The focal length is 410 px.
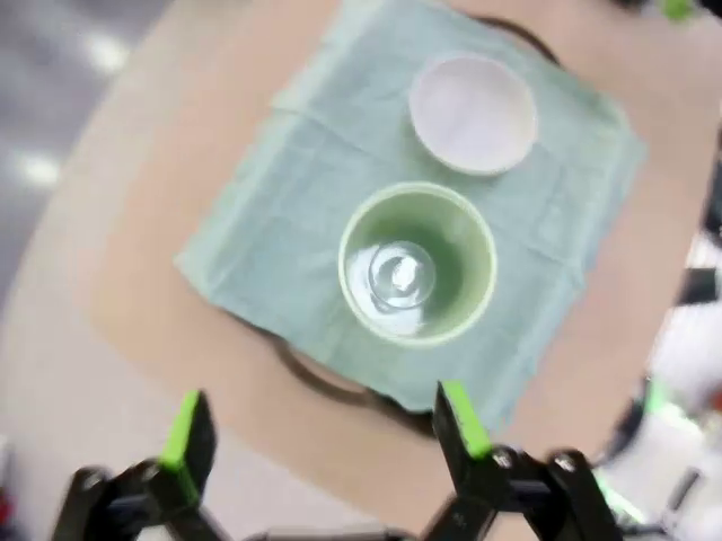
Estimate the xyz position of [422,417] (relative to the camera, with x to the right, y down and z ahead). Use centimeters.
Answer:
(6.8, 13.3, 37.6)

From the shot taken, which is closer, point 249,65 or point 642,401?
point 249,65

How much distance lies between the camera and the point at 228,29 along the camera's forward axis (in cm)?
42.2

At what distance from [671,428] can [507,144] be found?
45.7 cm

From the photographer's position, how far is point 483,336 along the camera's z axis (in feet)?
1.233

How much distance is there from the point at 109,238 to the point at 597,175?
1.755 feet

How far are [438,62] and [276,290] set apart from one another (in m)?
0.266

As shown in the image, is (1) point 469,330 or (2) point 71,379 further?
(2) point 71,379

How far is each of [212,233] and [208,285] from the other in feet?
0.175

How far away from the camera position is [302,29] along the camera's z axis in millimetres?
402

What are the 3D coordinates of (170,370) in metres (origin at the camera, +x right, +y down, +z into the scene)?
(-0.193, 0.097, 0.400)

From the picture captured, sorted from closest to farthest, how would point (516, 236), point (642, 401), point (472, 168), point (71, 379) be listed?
point (472, 168) → point (516, 236) → point (642, 401) → point (71, 379)

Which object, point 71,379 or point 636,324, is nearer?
point 636,324

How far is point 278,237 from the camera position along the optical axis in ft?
1.264

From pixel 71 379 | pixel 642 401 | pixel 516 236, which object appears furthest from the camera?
pixel 71 379

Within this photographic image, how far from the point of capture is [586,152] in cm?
36.6

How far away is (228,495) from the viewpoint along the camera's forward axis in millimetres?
455

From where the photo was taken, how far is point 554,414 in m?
0.371

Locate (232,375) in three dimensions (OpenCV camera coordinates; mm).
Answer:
(-121, 97, 394)

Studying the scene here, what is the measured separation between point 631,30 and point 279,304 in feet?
1.859

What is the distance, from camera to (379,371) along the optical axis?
0.381 m

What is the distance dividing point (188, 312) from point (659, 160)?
55.9 centimetres

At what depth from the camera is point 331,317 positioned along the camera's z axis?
15.17 inches
